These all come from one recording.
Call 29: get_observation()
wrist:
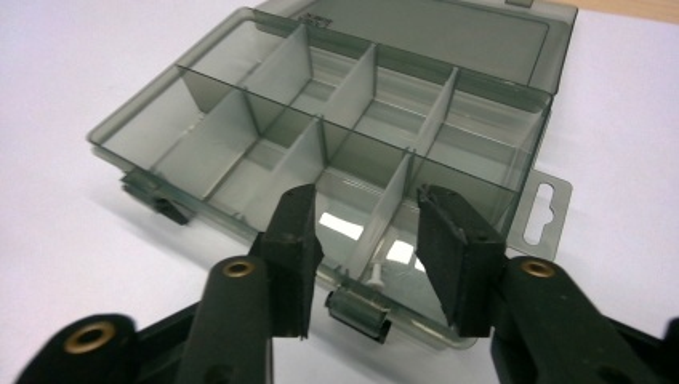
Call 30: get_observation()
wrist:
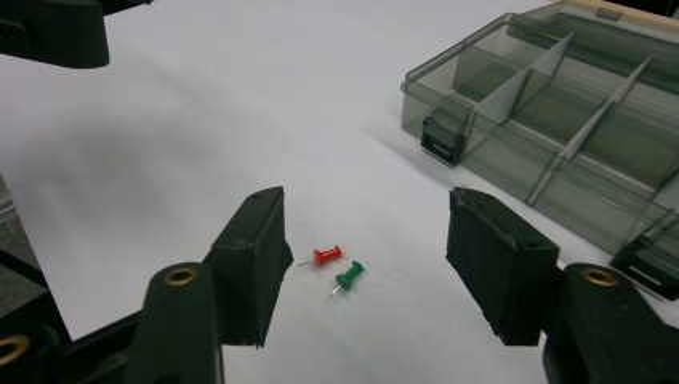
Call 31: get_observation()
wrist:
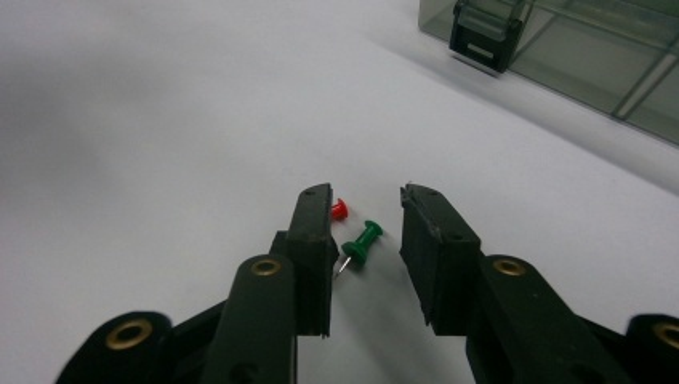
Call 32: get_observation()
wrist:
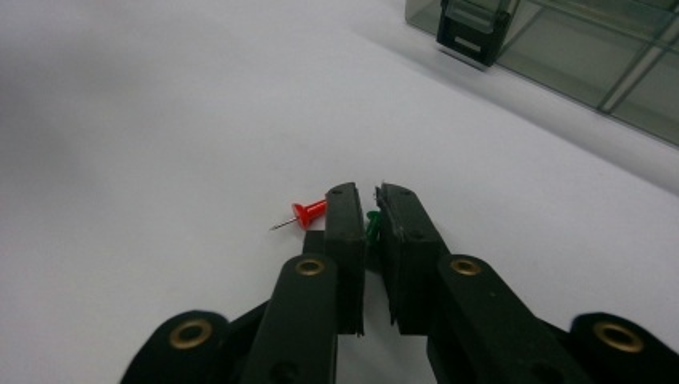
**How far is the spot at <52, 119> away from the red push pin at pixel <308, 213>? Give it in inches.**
4.9 in

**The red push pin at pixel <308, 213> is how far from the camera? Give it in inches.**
4.5 in

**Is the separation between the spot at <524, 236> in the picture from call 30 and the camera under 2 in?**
No

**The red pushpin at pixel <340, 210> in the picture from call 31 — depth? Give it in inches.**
4.7 in

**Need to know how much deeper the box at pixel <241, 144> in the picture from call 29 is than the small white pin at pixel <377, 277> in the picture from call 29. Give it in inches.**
1.6 in

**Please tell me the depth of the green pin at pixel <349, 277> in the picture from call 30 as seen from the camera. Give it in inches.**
6.6 in

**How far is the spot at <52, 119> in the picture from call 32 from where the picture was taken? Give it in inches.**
5.9 in

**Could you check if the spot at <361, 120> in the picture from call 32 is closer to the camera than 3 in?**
No

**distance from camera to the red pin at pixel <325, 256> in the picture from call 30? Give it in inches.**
6.9 in

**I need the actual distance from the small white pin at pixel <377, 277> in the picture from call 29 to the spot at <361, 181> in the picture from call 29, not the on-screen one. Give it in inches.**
2.2 in

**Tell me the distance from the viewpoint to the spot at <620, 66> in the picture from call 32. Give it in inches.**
4.7 in

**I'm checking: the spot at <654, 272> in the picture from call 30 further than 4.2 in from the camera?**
Yes

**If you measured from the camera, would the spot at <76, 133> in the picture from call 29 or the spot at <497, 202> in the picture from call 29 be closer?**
The spot at <497, 202> in the picture from call 29

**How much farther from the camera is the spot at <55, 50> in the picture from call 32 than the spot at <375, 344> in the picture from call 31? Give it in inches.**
2.9 in

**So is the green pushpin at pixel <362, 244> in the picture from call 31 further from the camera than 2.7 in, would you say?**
Yes

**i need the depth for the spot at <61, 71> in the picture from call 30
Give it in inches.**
11.8 in

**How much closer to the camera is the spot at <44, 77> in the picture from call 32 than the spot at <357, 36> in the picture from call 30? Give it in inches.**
6.6 in

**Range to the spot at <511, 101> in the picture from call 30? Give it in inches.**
9.0 in

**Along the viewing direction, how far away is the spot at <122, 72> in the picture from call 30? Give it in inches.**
11.7 in

